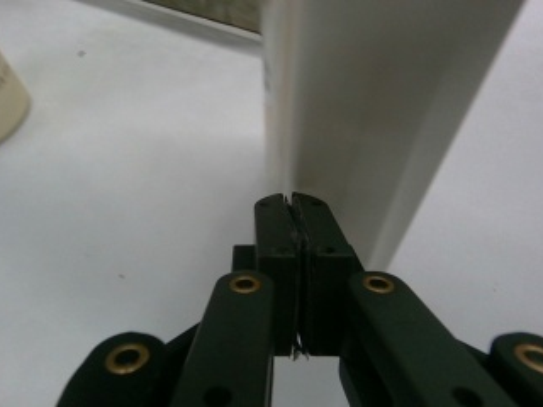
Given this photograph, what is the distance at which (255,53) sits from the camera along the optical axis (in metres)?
0.256

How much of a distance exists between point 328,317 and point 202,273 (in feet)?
0.324

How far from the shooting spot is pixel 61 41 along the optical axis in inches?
10.81

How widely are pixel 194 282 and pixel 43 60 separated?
0.711 feet

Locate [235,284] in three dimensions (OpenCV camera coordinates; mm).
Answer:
(-7, 16, 72)

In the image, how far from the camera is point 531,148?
0.202m

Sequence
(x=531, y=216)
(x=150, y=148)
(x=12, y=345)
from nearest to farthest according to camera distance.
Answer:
(x=12, y=345) → (x=531, y=216) → (x=150, y=148)

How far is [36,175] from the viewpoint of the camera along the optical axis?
202 millimetres

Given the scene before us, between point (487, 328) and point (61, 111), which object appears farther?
point (61, 111)

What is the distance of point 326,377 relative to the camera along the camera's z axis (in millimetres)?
142

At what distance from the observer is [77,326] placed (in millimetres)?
154

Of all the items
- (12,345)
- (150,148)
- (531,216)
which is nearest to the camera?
(12,345)

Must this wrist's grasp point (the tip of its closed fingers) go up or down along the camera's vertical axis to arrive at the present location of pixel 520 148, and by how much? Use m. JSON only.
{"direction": "up", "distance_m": 0.036}

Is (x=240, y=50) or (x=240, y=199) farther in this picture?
(x=240, y=50)

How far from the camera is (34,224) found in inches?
7.23

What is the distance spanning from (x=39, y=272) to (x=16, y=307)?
0.018m

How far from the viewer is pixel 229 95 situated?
233 mm

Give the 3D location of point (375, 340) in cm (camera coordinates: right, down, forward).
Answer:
(1.7, 2.2, 6.0)

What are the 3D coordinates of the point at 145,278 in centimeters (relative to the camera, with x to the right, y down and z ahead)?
(-5.8, 3.4, 16.6)

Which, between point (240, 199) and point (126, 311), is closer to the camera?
point (126, 311)

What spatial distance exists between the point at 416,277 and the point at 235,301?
0.120 metres

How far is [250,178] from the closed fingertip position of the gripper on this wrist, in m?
0.087

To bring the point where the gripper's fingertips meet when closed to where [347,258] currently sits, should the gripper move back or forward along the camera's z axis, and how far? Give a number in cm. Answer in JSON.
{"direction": "back", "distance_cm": 3.6}

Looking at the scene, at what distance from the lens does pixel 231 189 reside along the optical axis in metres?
0.193

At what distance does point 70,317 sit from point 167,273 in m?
0.045

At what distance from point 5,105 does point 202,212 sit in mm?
140

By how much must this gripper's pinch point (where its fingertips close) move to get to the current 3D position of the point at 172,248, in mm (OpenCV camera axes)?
(-51, 15, 62)
